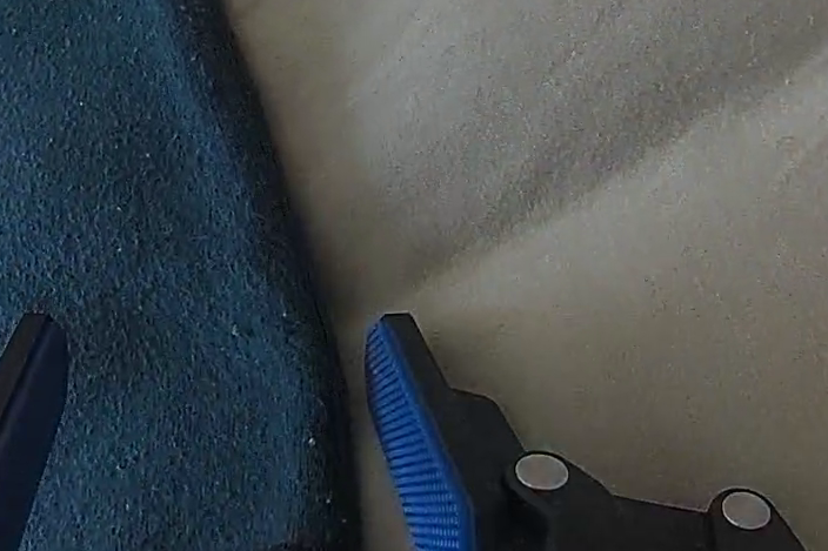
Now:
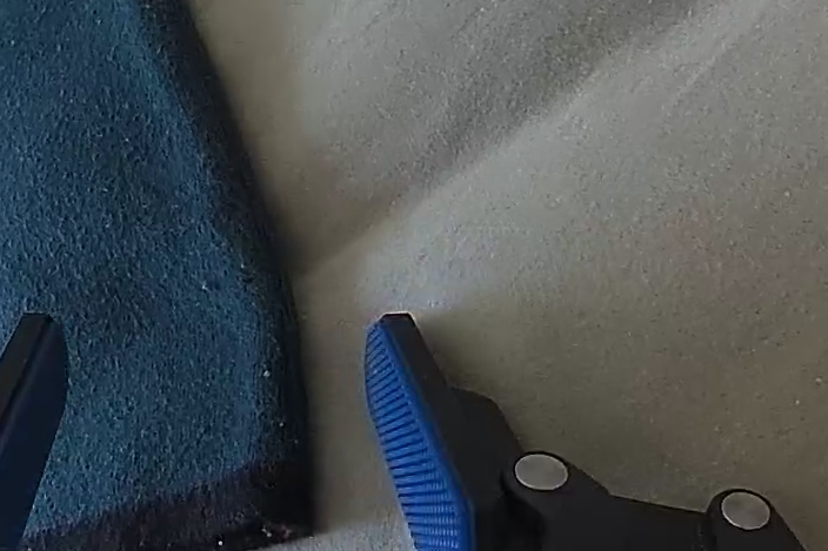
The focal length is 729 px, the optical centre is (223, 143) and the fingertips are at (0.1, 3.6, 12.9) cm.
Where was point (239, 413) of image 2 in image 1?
[274, 481]
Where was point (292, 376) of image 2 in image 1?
[340, 446]
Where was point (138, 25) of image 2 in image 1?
[169, 27]
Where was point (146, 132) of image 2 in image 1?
[171, 148]
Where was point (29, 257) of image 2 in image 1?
[22, 274]
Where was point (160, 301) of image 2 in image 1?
[177, 342]
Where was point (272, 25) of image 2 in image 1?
[323, 44]
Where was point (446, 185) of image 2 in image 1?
[518, 240]
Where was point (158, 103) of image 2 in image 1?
[188, 118]
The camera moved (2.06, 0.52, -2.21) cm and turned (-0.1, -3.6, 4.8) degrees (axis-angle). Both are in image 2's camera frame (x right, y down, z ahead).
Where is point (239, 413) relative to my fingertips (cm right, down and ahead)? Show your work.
In image 1: (274, 481)
Lens distortion: noticeable, but triangulation still works here
Corrected for the turn = (274, 481) rotated by (0.1, 3.6, -4.8) degrees = (349, 475)
Disparity in x = 349 - 239 = 110 px
Pixels from centre = 349 - 223 = 126 px
Depth = (focal length · move right - pixels from centre · move ahead) / disparity = (729 · 2.06 - 126 · (-2.21)) / 110 = (1501.74 - (-278.46)) / 110 = 1780.2 / 110 = 16.2 cm
Right of the camera ≈ 0.4 cm
Down from the camera ≈ 6.3 cm
From the fingertips = (right, down, depth) - fingertips = (0.4, 6.3, 16.2) - (0.1, 3.6, 12.9) = (0.3, 2.7, 3.3) cm
Is that point where the fingertips would close? no
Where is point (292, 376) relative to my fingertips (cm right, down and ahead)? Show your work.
In image 1: (340, 446)
Lens distortion: noticeable, but triangulation still works here
Corrected for the turn = (340, 446) rotated by (0.1, 3.6, -4.8) degrees = (413, 436)
Disparity in x = 413 - 292 = 121 px
Pixels from centre = 413 - 223 = 190 px
Depth = (focal length · move right - pixels from centre · move ahead) / disparity = (729 · 2.06 - 190 · (-2.21)) / 121 = (1501.74 - (-419.9)) / 121 = 1921.64 / 121 = 15.9 cm
Right of the camera ≈ 1.6 cm
Down from the camera ≈ 5.3 cm
From the fingertips = (right, down, depth) - fingertips = (1.6, 5.3, 15.9) - (0.1, 3.6, 12.9) = (1.5, 1.7, 3.0) cm
Is that point where the fingertips would close? no
